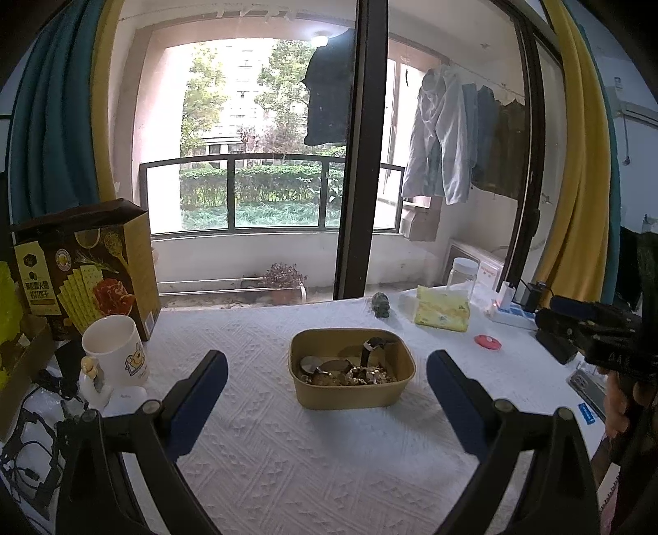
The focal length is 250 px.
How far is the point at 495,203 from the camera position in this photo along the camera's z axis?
5.988 ft

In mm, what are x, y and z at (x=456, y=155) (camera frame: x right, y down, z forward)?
(720, -690, 1131)

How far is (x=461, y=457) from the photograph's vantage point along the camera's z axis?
0.731 feet

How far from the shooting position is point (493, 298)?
60.5 cm

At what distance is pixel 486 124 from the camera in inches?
41.48

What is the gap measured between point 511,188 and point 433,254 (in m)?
1.16

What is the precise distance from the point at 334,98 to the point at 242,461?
1.50 metres

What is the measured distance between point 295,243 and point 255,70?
1.53 m

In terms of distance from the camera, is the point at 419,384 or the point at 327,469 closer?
the point at 327,469

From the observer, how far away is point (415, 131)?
54.18 inches

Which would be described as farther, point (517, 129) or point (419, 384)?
point (517, 129)

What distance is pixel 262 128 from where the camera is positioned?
1.68m

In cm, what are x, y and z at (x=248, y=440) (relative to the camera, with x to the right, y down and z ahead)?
(-9.1, 18.7, 24.6)

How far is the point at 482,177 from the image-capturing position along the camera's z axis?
4.095ft

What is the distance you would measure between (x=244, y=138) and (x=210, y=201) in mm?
560

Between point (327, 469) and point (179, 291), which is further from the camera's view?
point (179, 291)

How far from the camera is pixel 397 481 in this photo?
0.675 feet

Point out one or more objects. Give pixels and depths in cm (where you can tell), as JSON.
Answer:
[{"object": "tan bowl", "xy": [352, 394], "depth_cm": 28.3}, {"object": "yellow cracker box", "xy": [82, 267]}, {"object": "white mug", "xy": [114, 350], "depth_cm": 23.5}]
